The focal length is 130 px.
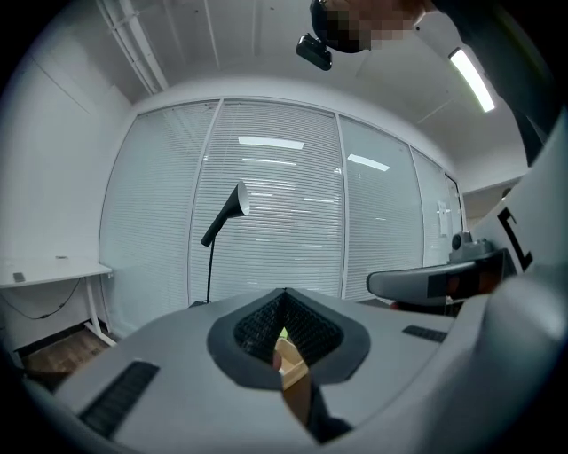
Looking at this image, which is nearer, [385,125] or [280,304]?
[280,304]

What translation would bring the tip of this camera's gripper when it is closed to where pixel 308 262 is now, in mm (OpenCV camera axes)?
(157, 195, 757)

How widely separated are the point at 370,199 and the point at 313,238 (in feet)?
1.987

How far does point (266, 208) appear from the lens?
2.829ft

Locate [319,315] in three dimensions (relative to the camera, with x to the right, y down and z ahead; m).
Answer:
(0.021, 0.051, 0.067)

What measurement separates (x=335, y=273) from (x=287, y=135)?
1.108 metres

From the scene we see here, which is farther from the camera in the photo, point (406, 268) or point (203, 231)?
point (406, 268)

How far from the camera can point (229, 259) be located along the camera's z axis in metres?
0.805

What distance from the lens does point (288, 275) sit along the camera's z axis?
2.769 ft

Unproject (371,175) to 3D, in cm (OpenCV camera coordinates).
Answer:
(76.9, -44.7, 101.3)

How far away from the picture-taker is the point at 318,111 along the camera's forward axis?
1.012 metres

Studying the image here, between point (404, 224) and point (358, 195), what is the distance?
23.67 inches

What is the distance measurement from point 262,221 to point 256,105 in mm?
1053

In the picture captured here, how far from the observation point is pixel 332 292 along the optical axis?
2.860 ft

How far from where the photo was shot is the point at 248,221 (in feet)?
2.755

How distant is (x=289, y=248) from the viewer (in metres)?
0.859

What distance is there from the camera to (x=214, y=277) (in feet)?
2.567

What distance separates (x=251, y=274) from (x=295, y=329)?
31.28 inches

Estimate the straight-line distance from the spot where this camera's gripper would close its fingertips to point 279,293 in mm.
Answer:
19

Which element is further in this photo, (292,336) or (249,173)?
(249,173)

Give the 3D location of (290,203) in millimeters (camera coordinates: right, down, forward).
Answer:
(46, -150, 886)

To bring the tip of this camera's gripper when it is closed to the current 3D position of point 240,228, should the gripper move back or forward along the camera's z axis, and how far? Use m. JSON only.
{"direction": "forward", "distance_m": 0.720}

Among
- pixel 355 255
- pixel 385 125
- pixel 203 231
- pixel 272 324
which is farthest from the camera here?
pixel 385 125

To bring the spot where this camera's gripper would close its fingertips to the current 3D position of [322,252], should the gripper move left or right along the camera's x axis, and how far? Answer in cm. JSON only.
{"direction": "right", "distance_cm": 25.8}

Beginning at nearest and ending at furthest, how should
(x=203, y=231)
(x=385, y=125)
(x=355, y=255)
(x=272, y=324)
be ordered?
1. (x=272, y=324)
2. (x=203, y=231)
3. (x=355, y=255)
4. (x=385, y=125)

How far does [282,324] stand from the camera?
0.321 feet

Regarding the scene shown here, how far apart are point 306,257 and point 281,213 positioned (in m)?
0.338
